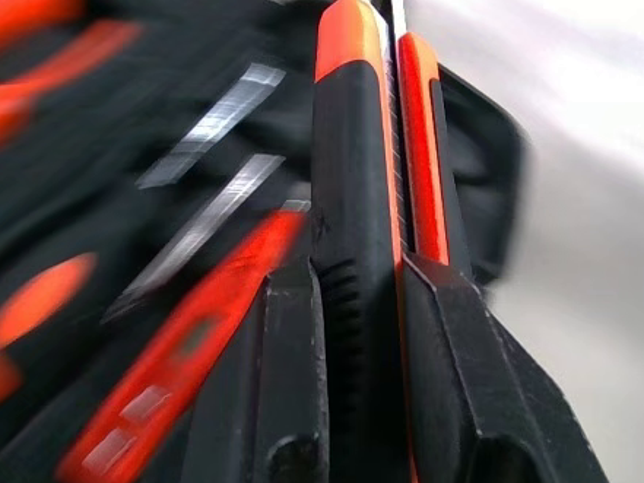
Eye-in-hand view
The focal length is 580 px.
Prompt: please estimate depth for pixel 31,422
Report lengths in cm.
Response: That's 13.3 centimeters.

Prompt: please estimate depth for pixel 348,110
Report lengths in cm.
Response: That's 11.7 centimeters.

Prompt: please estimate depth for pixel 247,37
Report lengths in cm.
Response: That's 23.6 centimeters.

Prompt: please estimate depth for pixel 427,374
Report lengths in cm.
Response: That's 7.3 centimeters.

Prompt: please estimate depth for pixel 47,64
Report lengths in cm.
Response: That's 18.6 centimeters.

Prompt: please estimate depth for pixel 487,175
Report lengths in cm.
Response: That's 25.0 centimeters.

